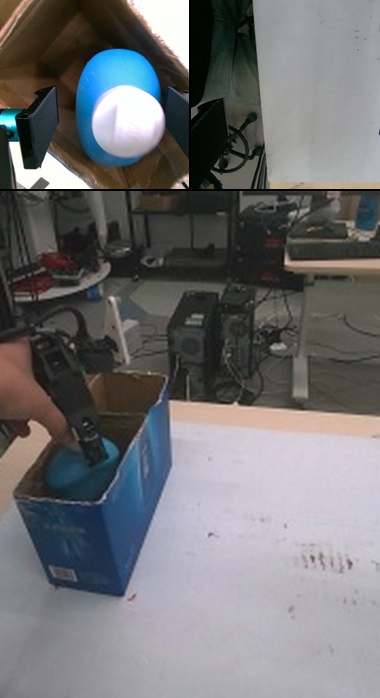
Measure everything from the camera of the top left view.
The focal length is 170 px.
1. Which one is closer up, the point at <56, 29> or the point at <182, 18>?
The point at <56, 29>.
2. I need to know: is the point at <17, 18> over 4 centimeters from the camera? Return a boolean.
True
3. Can you tell how far the point at <129, 104> is from the camera? (Unit: cm)
Approx. 6.9 centimeters.
4. From where the camera is, is the point at <41, 31> the more distant one compared to the point at <173, 79>? Return a boolean.
True
